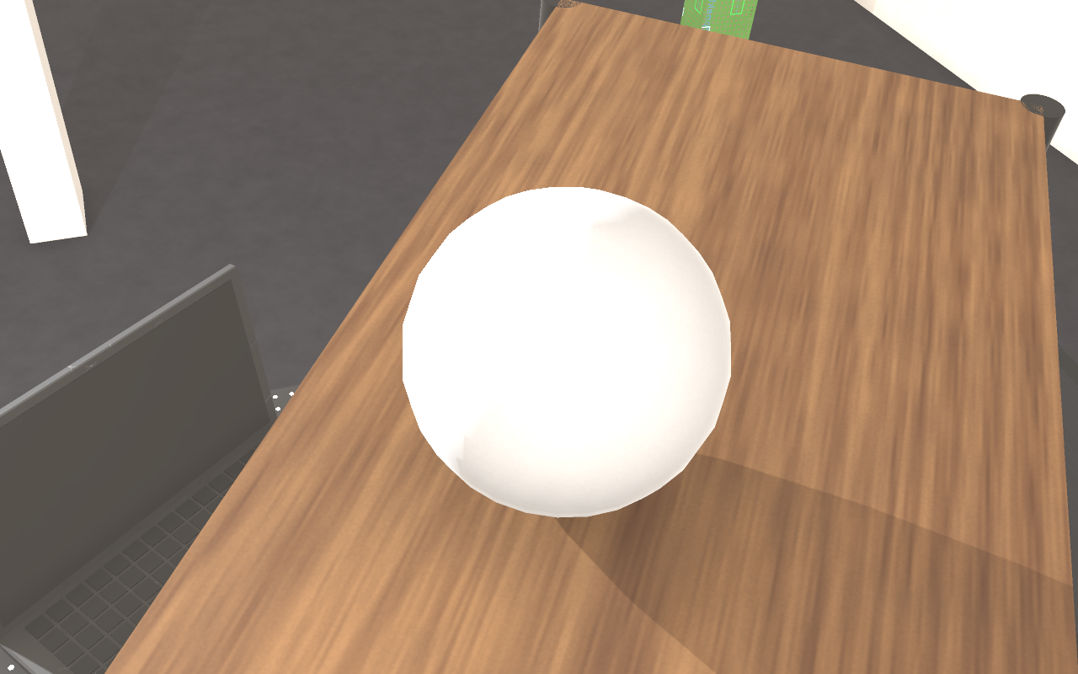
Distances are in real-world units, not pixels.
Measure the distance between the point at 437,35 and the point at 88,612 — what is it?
2.708 meters

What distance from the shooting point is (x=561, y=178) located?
1.048ft

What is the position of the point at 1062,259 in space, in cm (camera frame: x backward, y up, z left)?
(-275.5, 19.8, -134.6)

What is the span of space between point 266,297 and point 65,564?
1.570 m

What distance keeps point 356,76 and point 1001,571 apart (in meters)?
3.062

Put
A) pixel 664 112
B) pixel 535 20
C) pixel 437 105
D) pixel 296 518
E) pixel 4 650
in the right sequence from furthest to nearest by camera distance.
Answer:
pixel 535 20
pixel 437 105
pixel 4 650
pixel 664 112
pixel 296 518

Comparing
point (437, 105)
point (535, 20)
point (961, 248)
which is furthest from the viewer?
point (535, 20)

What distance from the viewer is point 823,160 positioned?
13.29 inches

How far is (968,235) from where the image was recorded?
12.41 inches

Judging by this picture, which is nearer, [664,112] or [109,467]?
[664,112]

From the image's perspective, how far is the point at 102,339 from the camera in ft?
7.465

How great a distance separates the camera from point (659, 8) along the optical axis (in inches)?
140.70

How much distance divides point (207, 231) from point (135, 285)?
236 mm

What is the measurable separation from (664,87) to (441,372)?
0.655 ft

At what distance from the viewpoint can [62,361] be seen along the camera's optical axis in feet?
7.288

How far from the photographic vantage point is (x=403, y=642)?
0.674 ft

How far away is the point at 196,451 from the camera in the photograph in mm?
960

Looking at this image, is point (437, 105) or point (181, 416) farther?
point (437, 105)

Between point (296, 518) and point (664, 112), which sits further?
point (664, 112)

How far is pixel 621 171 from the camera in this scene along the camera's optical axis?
32.4 cm

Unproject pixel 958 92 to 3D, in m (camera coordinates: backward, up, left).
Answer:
(-0.376, 0.086, -0.147)

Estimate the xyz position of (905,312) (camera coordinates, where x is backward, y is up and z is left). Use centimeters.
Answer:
(-28.8, 0.7, -9.9)

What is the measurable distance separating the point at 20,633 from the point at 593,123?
740mm
